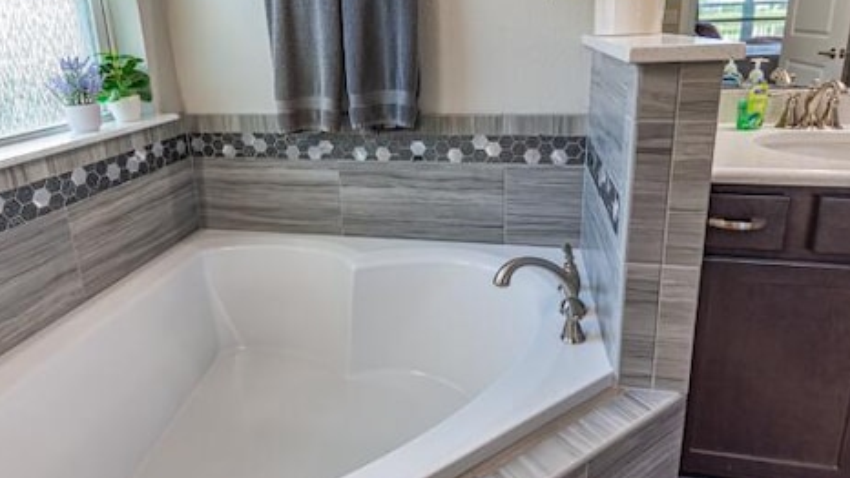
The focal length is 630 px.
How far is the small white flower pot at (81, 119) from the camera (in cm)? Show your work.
Edge pixels: (66, 119), (102, 119)
Actual span ≈ 9.9 cm
Span in pixels = 102 − 66 = 36 px
Depth = focal length × actual span / span in pixels = 630 × 9.9 / 36 = 173.2 cm
